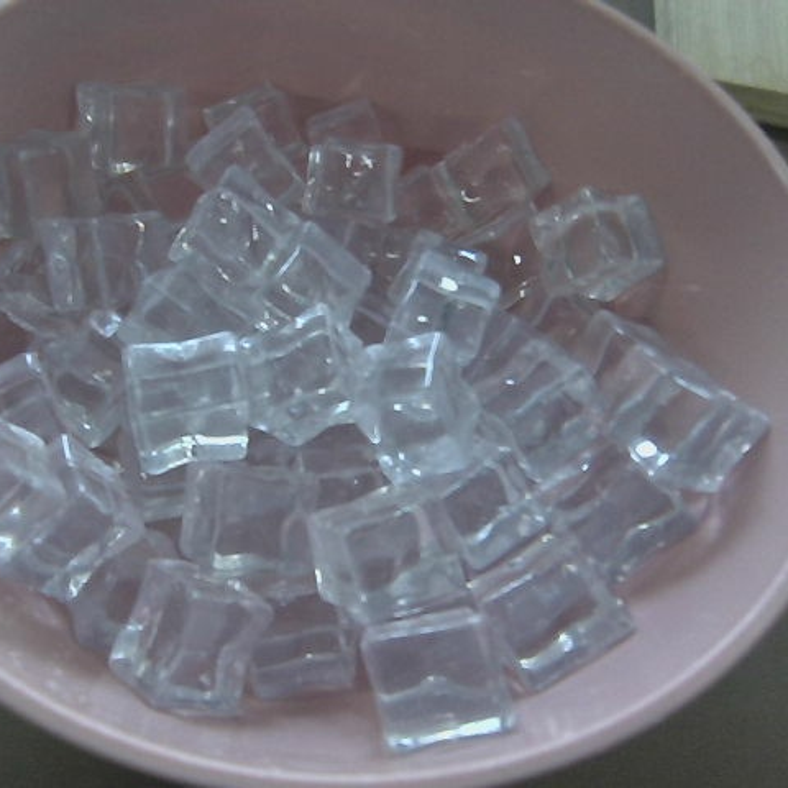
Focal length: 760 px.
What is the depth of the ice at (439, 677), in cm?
15.4
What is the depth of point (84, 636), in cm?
15.7
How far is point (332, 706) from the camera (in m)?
0.157
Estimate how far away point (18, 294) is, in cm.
20.2
